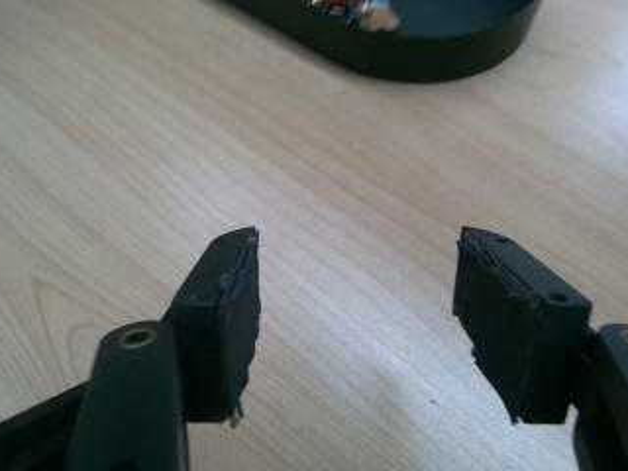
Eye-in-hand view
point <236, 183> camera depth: 8.0 inches.
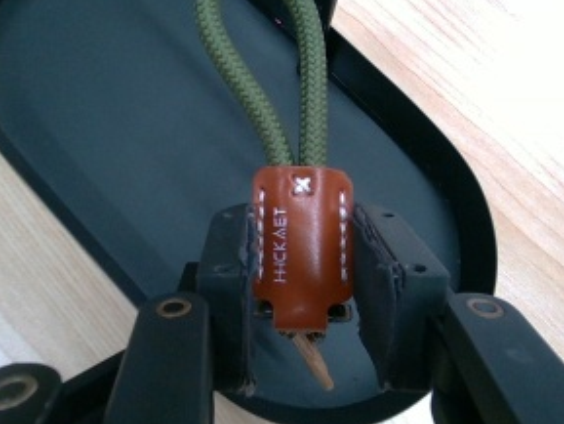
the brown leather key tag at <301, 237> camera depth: 3.8 inches.
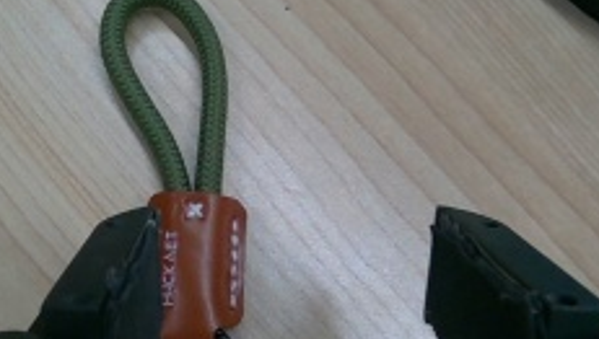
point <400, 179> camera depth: 6.3 inches.
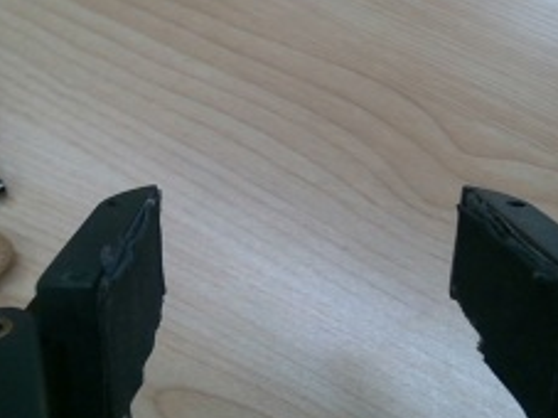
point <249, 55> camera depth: 8.1 inches.
